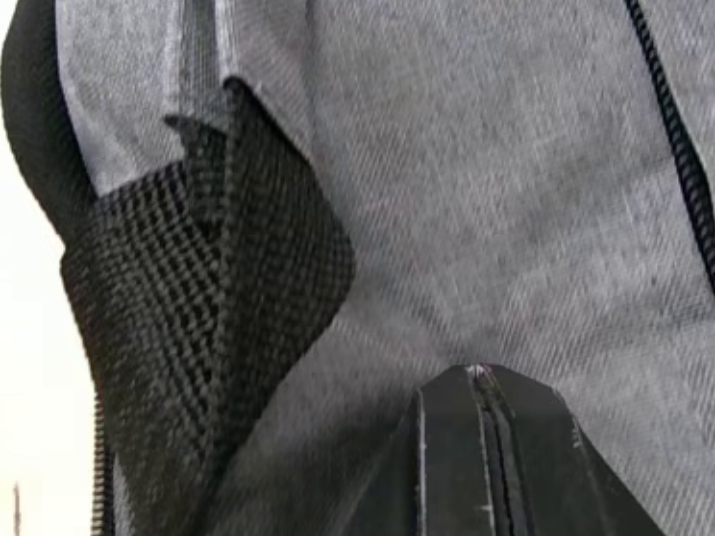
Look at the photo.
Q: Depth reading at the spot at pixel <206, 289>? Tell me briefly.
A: The camera is separated from the spot at pixel <206, 289> by 7.2 cm.
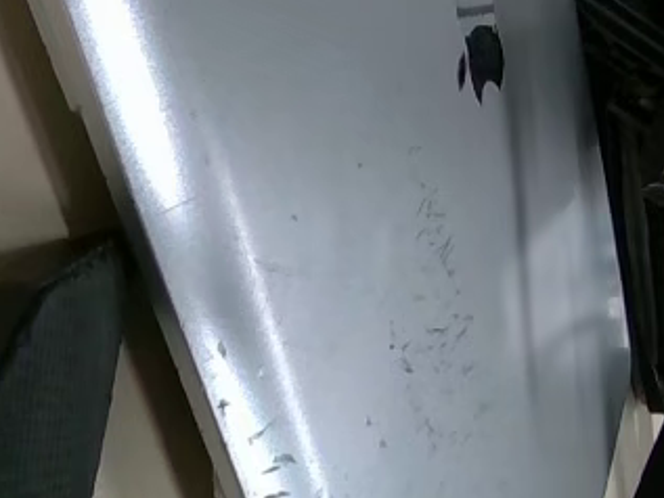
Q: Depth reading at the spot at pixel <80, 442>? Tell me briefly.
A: The camera is separated from the spot at pixel <80, 442> by 8.2 cm.
